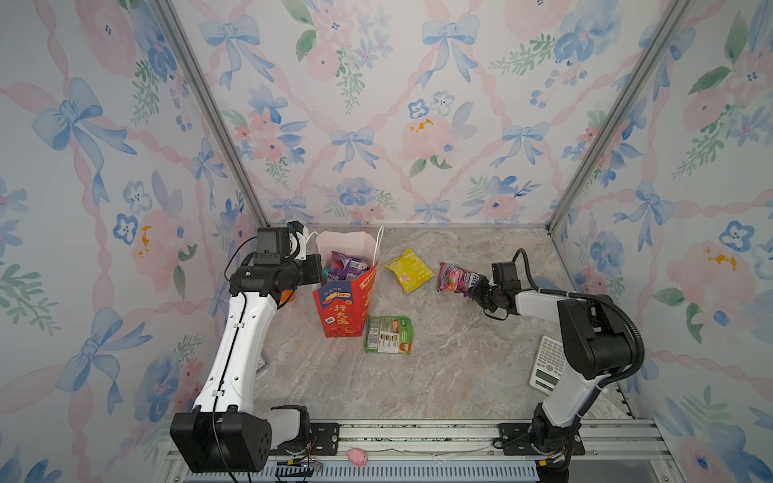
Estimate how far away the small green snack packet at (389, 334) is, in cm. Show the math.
Real size ~ 11.8 cm
Endpoints: (389, 316), (389, 353)
Size in pixels = 353 - 316 = 37 px
Focal length ~ 300 px
Distance from the camera = focal length * real size / size in pixels = 300 * 11.8 / 37 = 95.7 cm
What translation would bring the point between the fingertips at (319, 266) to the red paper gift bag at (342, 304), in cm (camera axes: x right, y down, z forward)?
5.4, 10.5, 3.2
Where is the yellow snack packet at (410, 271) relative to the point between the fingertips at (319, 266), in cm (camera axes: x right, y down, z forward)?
25.5, 2.7, 27.6
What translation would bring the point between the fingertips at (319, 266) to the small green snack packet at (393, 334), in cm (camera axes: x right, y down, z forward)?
19.4, 21.7, 15.0
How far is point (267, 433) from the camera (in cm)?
44.7
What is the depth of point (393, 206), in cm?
120.4
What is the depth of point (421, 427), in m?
0.785
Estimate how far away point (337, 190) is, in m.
1.143
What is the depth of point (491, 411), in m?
0.801
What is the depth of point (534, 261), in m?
1.124
